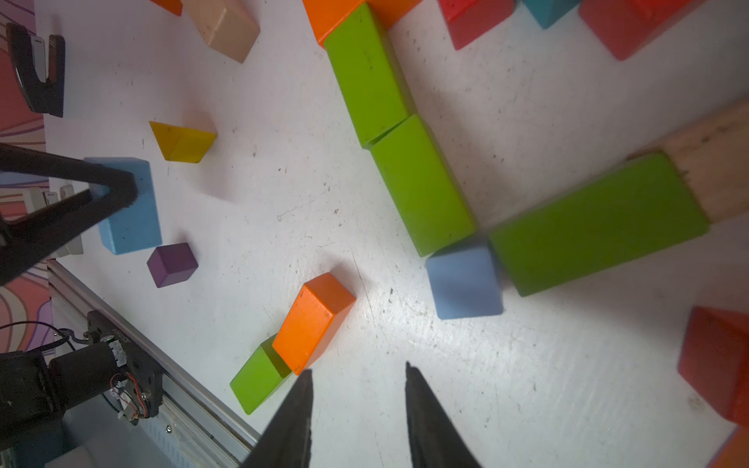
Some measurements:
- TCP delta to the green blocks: right by 3 cm; up by 5 cm; forward by 6 cm
